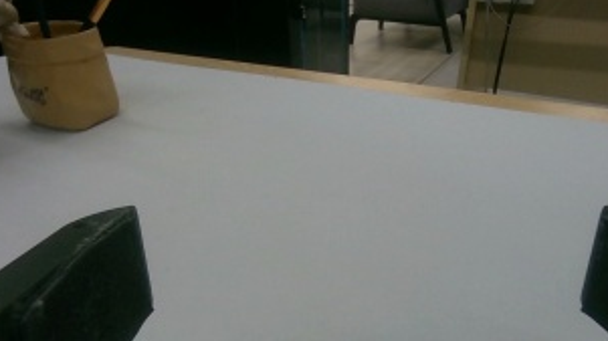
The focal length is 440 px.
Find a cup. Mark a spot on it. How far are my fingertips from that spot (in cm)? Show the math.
Where the fingertips would meet: at (369, 257), depth ≈ 11.2 cm
Cup: at (59, 79), depth ≈ 35.8 cm
Ahead = object depth − fingertip depth = 35.8 − 11.2 = 24.6 cm
Right of the fingertips ≈ -23.5 cm
Down from the fingertips ≈ -13.2 cm
Distance = √(ahead² + right² + down²) = √(24.6² + (-23.5)² + (-13.2)²) = 36.5 cm
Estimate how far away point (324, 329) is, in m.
0.196
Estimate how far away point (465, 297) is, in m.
0.209
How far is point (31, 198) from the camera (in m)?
0.295
